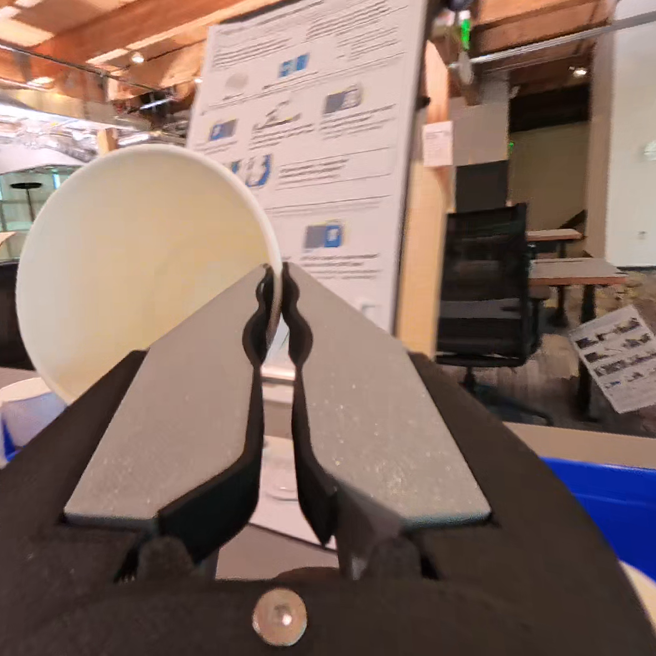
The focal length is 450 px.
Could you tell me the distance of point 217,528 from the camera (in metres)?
0.071

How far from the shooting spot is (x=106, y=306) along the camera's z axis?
0.158m

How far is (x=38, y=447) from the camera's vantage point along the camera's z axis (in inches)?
2.72

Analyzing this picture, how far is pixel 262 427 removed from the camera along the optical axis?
0.265 feet

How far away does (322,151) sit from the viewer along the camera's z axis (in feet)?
1.460

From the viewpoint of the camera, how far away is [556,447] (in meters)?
0.591

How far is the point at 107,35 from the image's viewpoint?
4464 mm

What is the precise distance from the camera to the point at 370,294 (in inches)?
15.79

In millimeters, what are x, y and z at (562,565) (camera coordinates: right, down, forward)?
(29, 31, 64)

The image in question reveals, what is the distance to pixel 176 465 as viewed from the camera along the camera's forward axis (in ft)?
0.228
